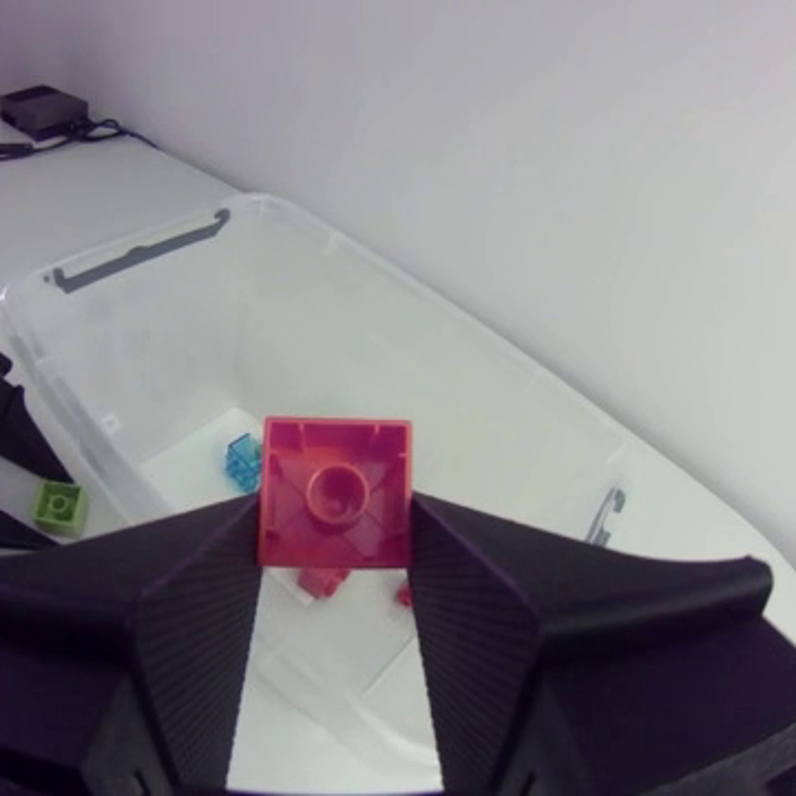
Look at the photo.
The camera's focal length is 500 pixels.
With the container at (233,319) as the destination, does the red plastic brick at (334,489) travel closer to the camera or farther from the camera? farther
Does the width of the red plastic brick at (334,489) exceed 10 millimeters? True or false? true
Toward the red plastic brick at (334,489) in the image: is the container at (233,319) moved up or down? down
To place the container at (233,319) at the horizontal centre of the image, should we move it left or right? right
